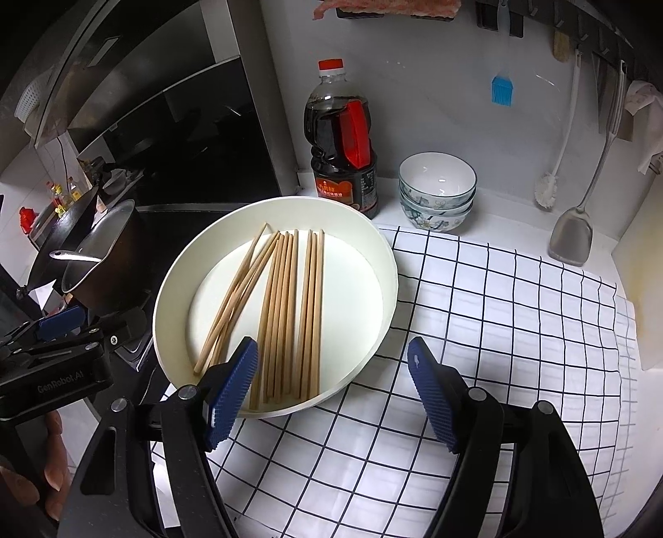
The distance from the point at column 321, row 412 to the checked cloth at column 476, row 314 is 22.3 centimetres.
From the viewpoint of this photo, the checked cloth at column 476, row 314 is 28.9 centimetres away.
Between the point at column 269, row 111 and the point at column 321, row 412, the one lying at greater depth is the point at column 269, row 111.
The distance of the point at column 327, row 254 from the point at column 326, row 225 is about 4.4 centimetres.
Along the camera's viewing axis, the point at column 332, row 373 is 25.0 centimetres out.
